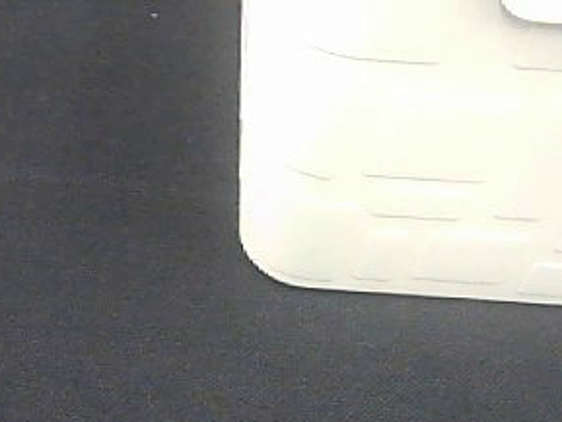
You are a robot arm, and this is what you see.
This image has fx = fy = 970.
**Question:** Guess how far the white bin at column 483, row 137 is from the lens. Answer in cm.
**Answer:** 33.1

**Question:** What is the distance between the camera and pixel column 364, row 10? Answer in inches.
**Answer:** 11.5

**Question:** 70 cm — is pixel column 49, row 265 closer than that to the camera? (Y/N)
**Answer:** Y

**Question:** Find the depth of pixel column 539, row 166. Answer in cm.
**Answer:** 34.2

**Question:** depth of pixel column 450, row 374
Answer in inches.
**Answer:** 15.2

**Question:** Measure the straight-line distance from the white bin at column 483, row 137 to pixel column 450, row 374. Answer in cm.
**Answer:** 10.3

